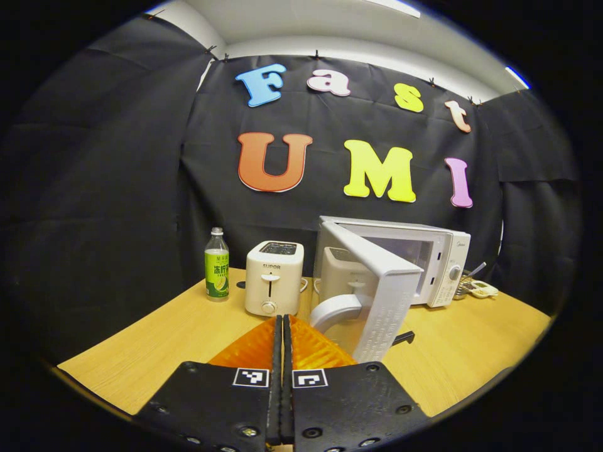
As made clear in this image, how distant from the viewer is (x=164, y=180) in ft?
2.062

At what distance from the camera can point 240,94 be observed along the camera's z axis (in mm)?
745

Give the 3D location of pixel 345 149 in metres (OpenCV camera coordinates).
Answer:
(0.194, -0.372, 0.794)

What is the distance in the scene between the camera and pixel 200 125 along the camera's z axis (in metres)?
0.712

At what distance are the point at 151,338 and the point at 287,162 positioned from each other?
30.81 inches

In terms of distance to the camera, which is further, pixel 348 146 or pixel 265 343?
pixel 348 146

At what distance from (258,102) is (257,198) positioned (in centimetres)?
54.2

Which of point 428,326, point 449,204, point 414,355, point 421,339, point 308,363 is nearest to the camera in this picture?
point 308,363

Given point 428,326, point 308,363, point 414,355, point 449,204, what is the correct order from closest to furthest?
point 308,363, point 414,355, point 428,326, point 449,204

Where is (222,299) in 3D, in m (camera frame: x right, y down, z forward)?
(-0.190, 0.203, 0.427)

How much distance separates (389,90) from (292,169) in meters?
0.789

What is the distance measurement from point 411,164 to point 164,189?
1.063 metres

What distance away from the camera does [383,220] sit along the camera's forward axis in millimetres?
788

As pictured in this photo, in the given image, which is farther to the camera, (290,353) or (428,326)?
(428,326)

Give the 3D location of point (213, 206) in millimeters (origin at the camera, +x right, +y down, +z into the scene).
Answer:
(-346, -88, 740)

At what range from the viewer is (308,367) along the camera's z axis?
0.074m

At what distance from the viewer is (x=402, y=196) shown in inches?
31.06

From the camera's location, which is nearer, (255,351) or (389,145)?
(255,351)

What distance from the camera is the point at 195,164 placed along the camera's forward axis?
717 mm

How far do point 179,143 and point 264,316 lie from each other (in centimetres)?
80.5

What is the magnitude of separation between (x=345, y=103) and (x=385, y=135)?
26.1cm

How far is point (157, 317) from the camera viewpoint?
290mm

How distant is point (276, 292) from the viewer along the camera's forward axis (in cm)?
38.6
